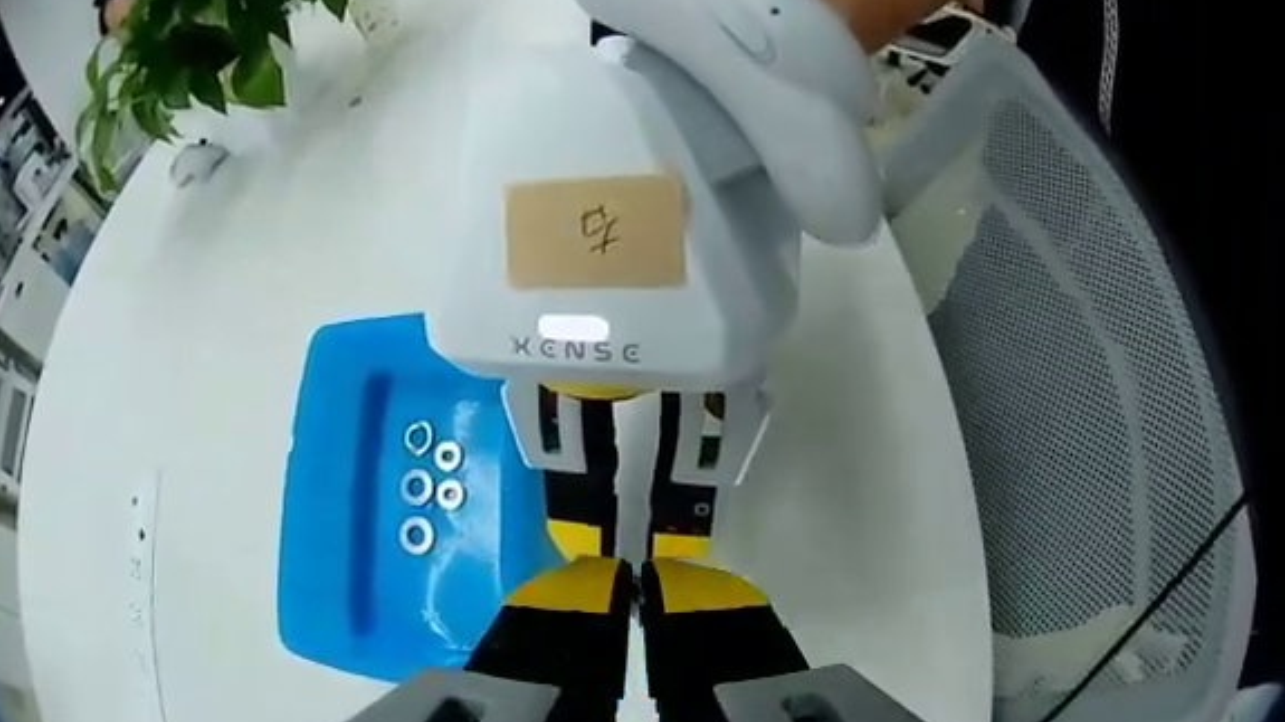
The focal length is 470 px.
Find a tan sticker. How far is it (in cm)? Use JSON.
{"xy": [606, 231], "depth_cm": 6.3}
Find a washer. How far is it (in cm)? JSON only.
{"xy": [416, 533], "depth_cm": 20.9}
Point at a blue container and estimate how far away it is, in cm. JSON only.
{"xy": [378, 611], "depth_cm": 18.8}
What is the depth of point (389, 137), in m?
0.37
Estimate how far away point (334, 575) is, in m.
0.18
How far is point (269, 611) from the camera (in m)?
0.18
